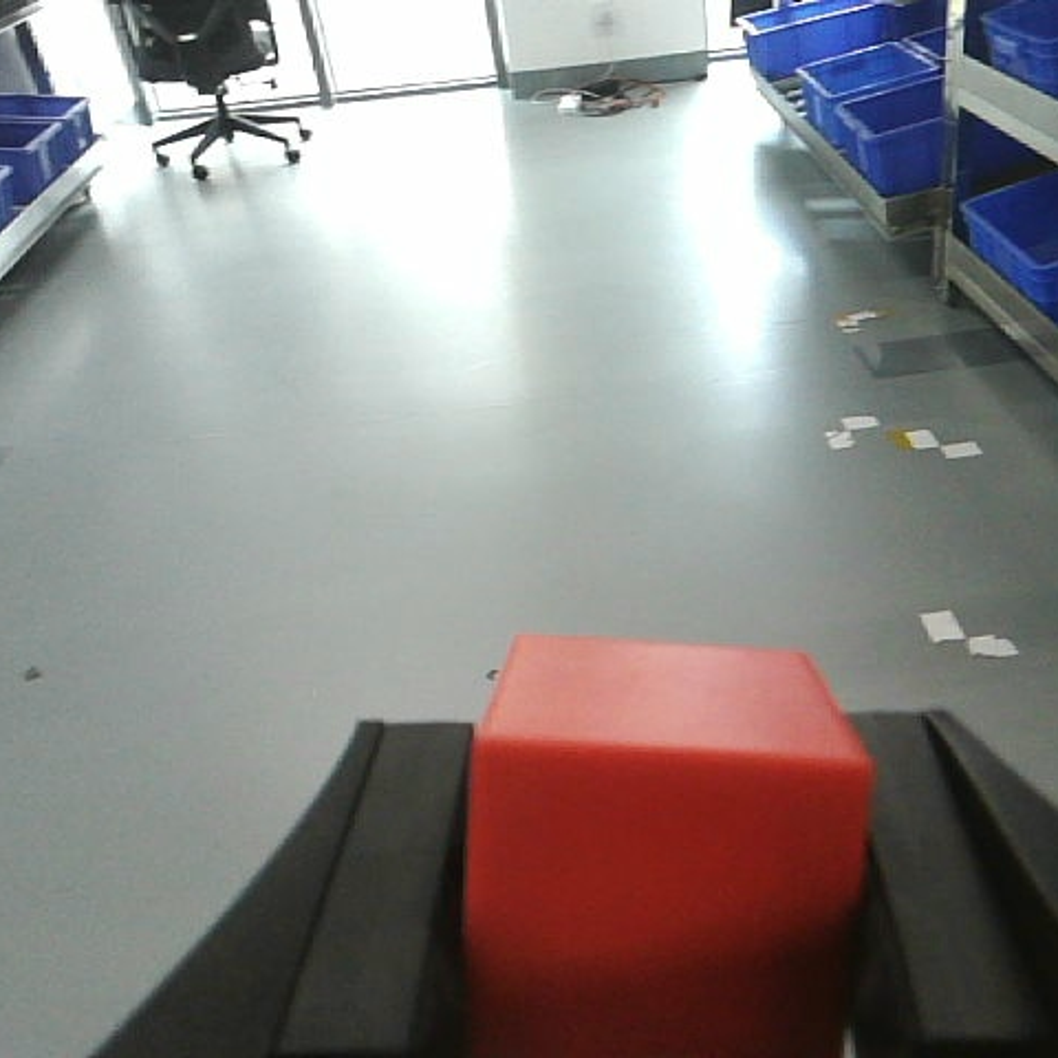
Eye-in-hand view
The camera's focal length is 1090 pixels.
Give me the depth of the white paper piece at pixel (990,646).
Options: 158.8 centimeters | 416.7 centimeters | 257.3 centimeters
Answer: 158.8 centimeters
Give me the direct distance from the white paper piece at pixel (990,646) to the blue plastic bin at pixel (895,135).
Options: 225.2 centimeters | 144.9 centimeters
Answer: 144.9 centimeters
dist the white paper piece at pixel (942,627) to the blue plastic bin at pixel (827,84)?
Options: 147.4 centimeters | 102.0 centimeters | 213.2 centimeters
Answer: 213.2 centimeters
